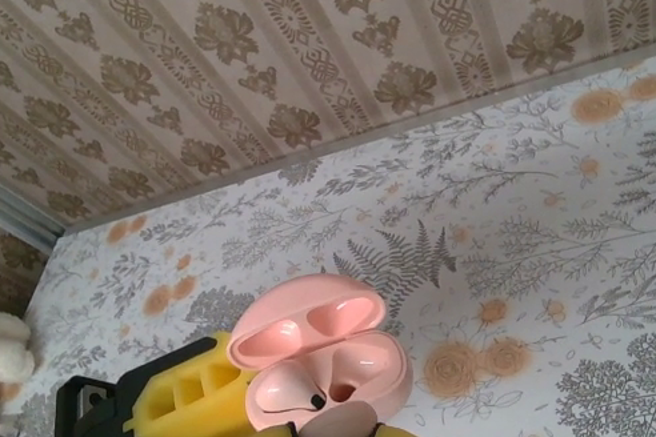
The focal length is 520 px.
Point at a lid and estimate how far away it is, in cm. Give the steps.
Pixel: (310, 312)
Endpoints: (230, 341), (372, 289)
Span in the image = sqrt((372 - 230)**2 + (341 - 289)**2) = 151 px
Actual span ~ 4.2 cm
Distance from the camera = focal length * actual span / span in the image = 520 * 4.2 / 151 = 14.5 cm
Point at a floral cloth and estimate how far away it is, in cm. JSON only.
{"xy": [550, 239], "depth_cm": 41.1}
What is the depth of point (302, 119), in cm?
61.2
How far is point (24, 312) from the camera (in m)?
0.822
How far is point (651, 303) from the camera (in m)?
0.351
